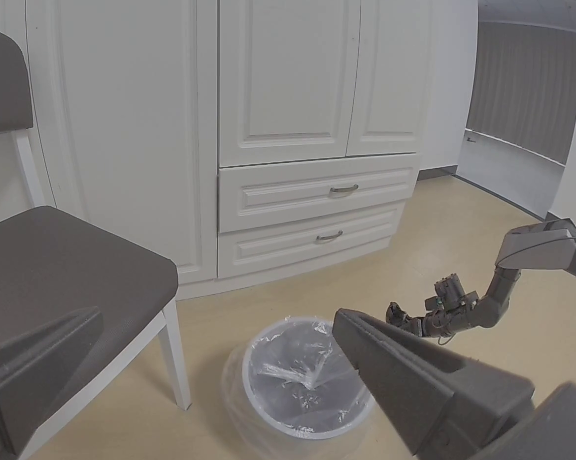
1. How far back from the lens is pixel (x=407, y=242)?
50 inches
2. Which would the camera see as farther away: pixel (x=51, y=102) or pixel (x=288, y=8)?
pixel (x=288, y=8)
3. Which is farther out, pixel (x=200, y=279) or pixel (x=62, y=205)?
pixel (x=200, y=279)
